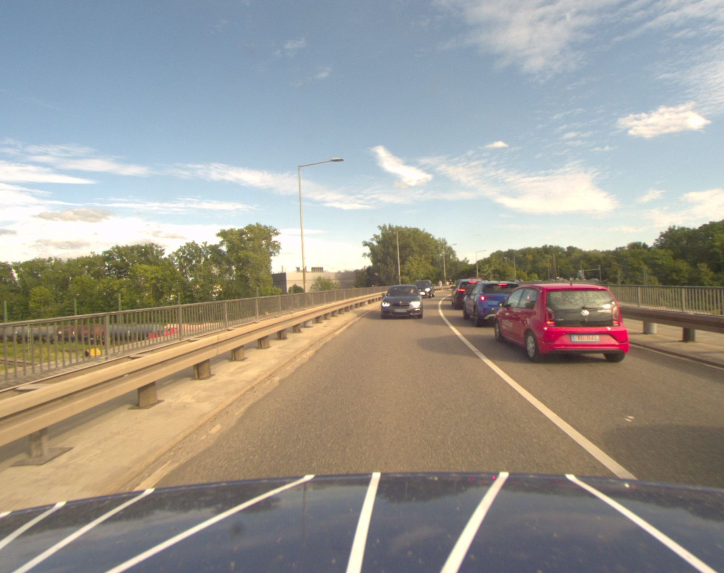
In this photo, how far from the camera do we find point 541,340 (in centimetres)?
646

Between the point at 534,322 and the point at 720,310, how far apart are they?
7.56 metres

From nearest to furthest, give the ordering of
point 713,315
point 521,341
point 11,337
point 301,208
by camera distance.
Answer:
1. point 11,337
2. point 521,341
3. point 713,315
4. point 301,208

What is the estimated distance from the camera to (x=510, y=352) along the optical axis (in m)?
8.53

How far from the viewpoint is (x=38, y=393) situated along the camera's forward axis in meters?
6.24

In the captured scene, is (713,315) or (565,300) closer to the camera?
(565,300)

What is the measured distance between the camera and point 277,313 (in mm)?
16956

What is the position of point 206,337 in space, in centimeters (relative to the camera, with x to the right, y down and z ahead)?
(-490, 161, 1222)

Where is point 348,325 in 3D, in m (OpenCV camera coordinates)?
(-0.48, 1.47, 14.44)

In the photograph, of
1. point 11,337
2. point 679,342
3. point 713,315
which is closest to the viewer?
point 11,337

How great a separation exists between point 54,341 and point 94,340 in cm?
86

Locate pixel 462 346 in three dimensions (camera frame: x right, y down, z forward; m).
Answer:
(2.58, 1.51, 9.50)

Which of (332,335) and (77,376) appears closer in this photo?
(77,376)

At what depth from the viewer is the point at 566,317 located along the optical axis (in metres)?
6.49

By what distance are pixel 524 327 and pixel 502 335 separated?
5.40 ft

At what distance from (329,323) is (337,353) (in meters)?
5.86

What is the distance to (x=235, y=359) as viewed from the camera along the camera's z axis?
23.1ft

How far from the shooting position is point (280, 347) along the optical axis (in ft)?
30.8

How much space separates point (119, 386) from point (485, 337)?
10.0 meters

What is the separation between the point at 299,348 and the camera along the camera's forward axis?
367 inches

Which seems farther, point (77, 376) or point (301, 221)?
point (301, 221)

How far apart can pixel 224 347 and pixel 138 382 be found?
2048mm

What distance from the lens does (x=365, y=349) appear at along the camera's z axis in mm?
9361
